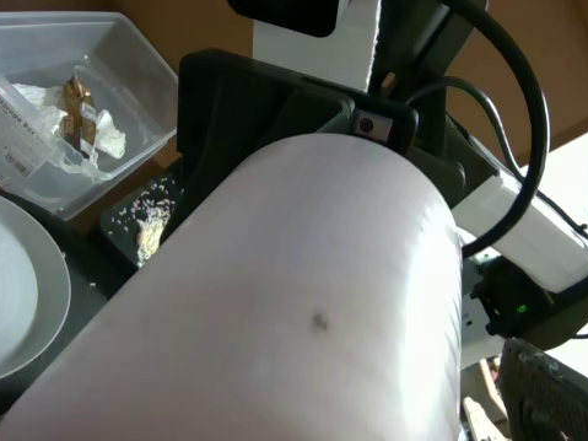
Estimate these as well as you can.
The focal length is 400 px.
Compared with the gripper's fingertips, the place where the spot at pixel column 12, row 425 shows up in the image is lower.
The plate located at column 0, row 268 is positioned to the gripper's left.
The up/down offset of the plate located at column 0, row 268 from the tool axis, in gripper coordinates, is 12.8 cm down.
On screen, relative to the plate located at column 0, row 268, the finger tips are lower.
